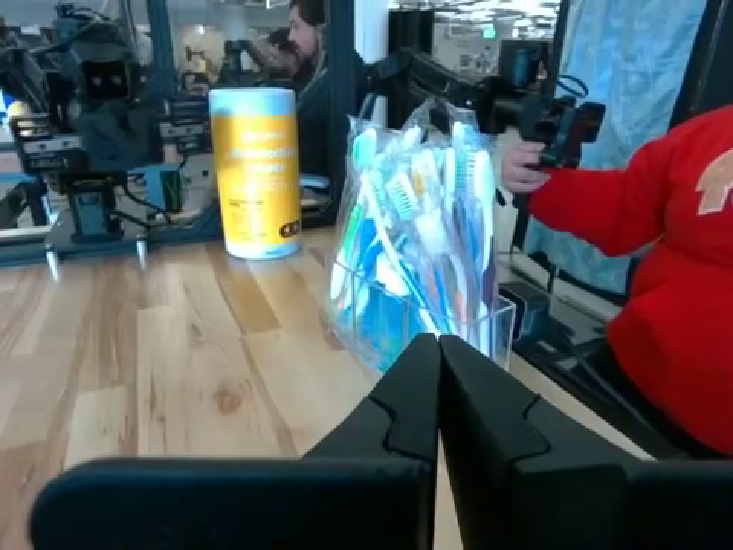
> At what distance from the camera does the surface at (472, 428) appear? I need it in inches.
The surface at (472, 428) sits about 2.9 in away.
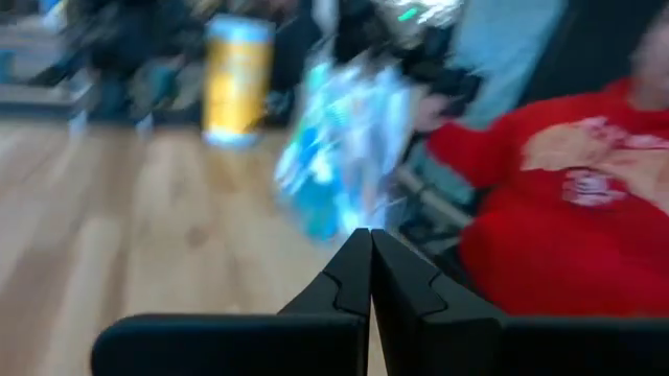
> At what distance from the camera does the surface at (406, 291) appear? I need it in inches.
The surface at (406, 291) sits about 2.6 in away.
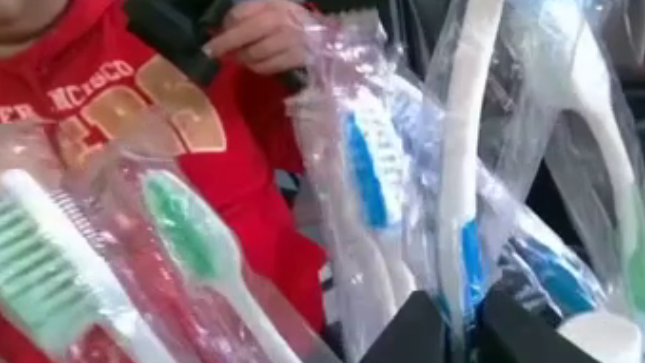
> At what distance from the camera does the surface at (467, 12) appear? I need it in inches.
The surface at (467, 12) sits about 3.9 in away.
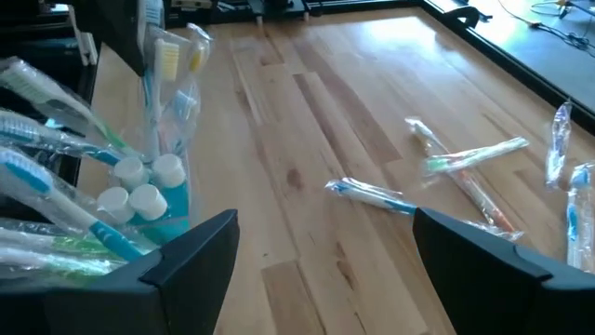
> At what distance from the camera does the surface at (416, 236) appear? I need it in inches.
The surface at (416, 236) sits about 4.1 in away.
